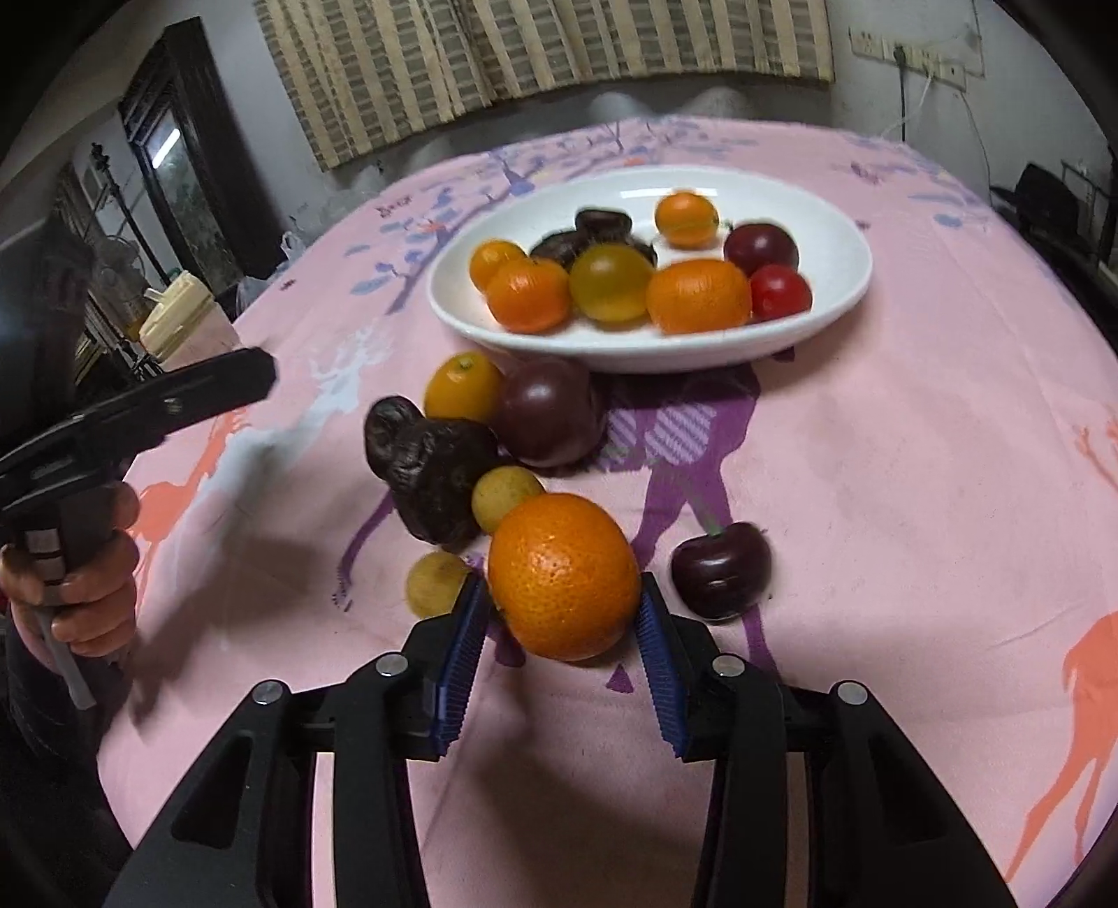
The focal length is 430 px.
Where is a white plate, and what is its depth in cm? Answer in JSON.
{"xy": [825, 231], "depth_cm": 19.5}
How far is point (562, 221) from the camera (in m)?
0.292
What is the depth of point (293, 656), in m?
0.140
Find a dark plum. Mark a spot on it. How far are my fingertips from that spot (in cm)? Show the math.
Where the fingertips would meet: pixel (565, 594), depth ≈ 12.9 cm
Dark plum: pixel (553, 413), depth ≈ 14.3 cm
Ahead = object depth - fingertip depth = 14.3 - 12.9 = 1.4 cm
Right of the fingertips ≈ -0.4 cm
Down from the fingertips ≈ -5.7 cm
Distance = √(ahead² + right² + down²) = √(1.4² + (-0.4)² + (-5.7)²) = 5.9 cm
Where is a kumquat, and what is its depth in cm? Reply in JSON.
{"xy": [462, 388], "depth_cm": 15.8}
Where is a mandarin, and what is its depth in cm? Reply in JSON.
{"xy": [563, 577], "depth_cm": 9.6}
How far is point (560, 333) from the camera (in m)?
0.202
